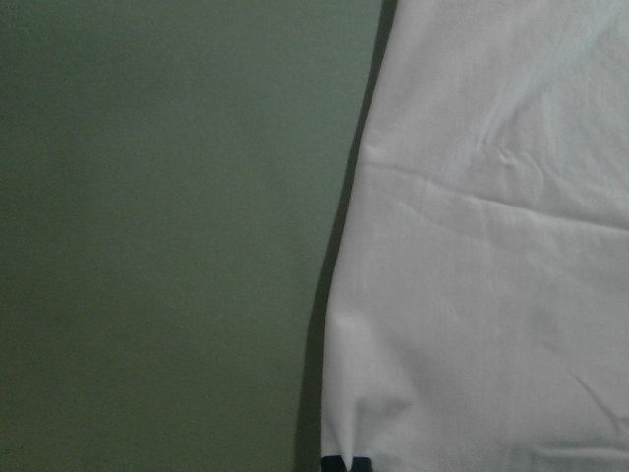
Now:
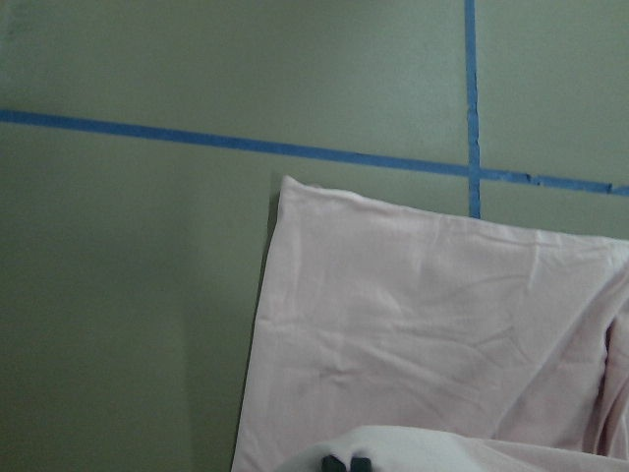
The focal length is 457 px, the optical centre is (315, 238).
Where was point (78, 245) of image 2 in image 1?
out of view
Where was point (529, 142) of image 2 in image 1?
out of view
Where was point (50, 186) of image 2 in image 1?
out of view
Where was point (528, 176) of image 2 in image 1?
out of view
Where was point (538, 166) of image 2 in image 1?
out of view
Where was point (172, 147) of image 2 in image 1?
out of view
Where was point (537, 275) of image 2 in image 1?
out of view
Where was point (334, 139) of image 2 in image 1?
out of view
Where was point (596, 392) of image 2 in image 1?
out of view
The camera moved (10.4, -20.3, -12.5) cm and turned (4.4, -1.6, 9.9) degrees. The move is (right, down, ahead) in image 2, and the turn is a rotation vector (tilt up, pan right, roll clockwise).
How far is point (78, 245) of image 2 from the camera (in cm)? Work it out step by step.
Match in image 1: out of view, so can't triangulate
Depth ≈ 33.7 cm
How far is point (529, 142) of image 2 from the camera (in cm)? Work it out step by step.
Match in image 1: out of view, so can't triangulate
Depth ≈ 40.3 cm
